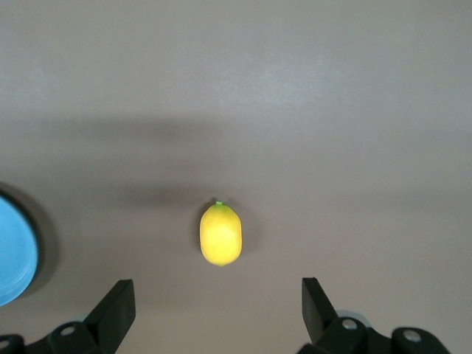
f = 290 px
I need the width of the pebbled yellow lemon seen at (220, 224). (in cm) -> 5.5 cm wide.
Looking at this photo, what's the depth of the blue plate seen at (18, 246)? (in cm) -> It's 40.9 cm away.
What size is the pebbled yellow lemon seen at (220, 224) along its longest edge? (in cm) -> 8.8 cm, roughly.
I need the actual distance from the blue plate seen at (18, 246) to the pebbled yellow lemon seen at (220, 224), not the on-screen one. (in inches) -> Best guess: 11.8 in.
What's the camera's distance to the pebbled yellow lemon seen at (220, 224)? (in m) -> Estimated at 0.375 m.
